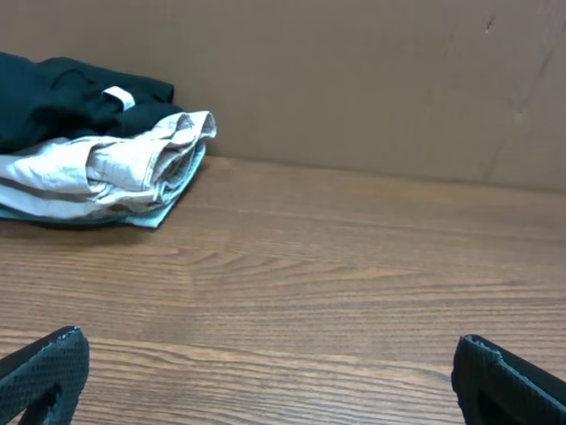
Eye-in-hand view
Query: What's the range from the camera to pixel 499,319? No need to be exact. Answer in a sentence.
Result: I'd say 36 centimeters.
Query: Could you estimate how far pixel 214,54 is from the camera? No need to be exact. Answer in a sentence.
Result: Its depth is about 53 centimeters.
Query: Could you estimate how much farther pixel 451,138 is from the camera than pixel 335,265? No need to be exact. Answer in a sentence.
Result: It's 19 centimeters farther away.
Query: So how far away from us is pixel 550,335 in this picture? No need to be exact. Tell me briefly.
Result: 35 centimeters, roughly.
Query: Quick sanity check: pixel 224,333 more than 40 centimeters out from the camera? Reply YES or NO.
Result: NO
